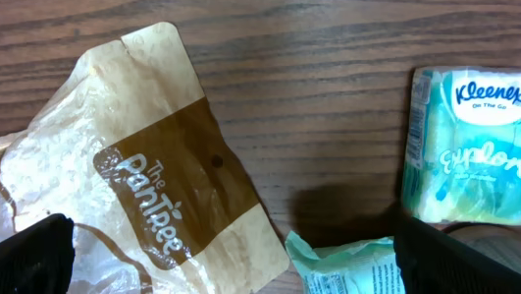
[INFO] forward gap from fingertips along the gripper's axis to the white barcode sticker at [417, 108]: 73mm.
[INFO] the green packet at [351, 268] side relative to gripper (left/right): Right.
[INFO] gripper line to the white barcode sticker at [417, 108], vertical (wrist cam): Up: 9mm.
